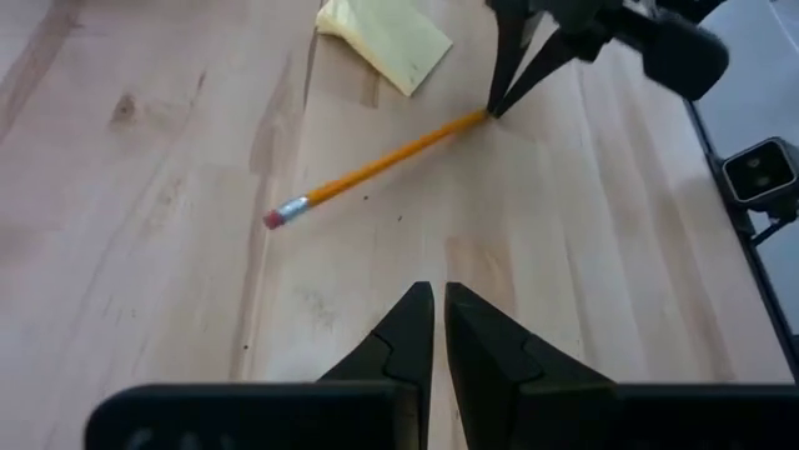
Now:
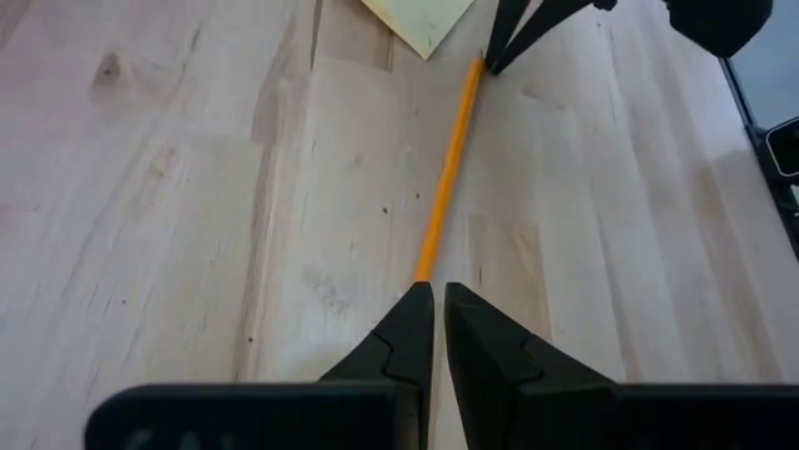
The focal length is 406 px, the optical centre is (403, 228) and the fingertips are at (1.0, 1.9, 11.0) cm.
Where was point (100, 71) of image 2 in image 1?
[117, 110]
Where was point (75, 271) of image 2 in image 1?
[91, 285]
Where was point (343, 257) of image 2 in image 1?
[331, 272]
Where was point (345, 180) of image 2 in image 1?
[334, 207]
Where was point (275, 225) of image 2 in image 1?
[270, 245]
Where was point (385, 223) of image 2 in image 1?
[369, 243]
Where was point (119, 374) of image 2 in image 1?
[126, 379]
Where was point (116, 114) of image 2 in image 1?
[131, 147]
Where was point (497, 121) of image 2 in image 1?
[475, 152]
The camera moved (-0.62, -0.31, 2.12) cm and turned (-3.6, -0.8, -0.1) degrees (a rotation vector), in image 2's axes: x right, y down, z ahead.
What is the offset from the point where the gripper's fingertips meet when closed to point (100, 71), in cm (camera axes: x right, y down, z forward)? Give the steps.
Same point in image 1: (117, 110)
Lens distortion: small
With the camera's turn undone = (117, 110) rotated by (3.6, 0.8, 0.1) degrees = (120, 83)
Disparity in x = 120 - 100 = 20 px
Pixels from centre = 120 - 403 = -283 px
Depth = (focal length · move right - pixels from centre · move ahead) / disparity = (406 · (-0.62) - (-283) · 2.12) / 20 = (-251.72 - (-599.96)) / 20 = 348.24 / 20 = 17.4 cm
Right of the camera ≈ -13.2 cm
Down from the camera ≈ -6.8 cm
From the fingertips = (right, down, depth) - fingertips = (-13.2, -6.8, 17.4) - (1.0, 1.9, 11.0) = (-14.2, -8.7, 6.4) cm
Would closing now pinch that exact spot? no
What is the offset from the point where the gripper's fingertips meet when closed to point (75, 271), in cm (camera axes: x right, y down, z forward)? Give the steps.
Same point in image 1: (91, 285)
Lens distortion: small
With the camera's turn undone = (91, 285) rotated by (3.6, 0.8, 0.1) degrees = (102, 258)
Disparity in x = 102 - 75 = 27 px
Pixels from centre = 102 - 403 = -301 px
Depth = (focal length · move right - pixels from centre · move ahead) / disparity = (406 · (-0.62) - (-301) · 2.12) / 27 = (-251.72 - (-638.12)) / 27 = 386.4 / 27 = 14.3 cm
Right of the camera = (x - centre x) · depth / focal length = (75 - 403) · 14.3 / 406 = -11.6 cm
Down from the camera = (y - centre y) · depth / focal length = (271 - 228) · 14.3 / 406 = 1.5 cm
From the fingertips = (right, down, depth) - fingertips = (-11.6, 1.5, 14.3) - (1.0, 1.9, 11.0) = (-12.6, -0.4, 3.3) cm
Would closing now pinch that exact spot? no
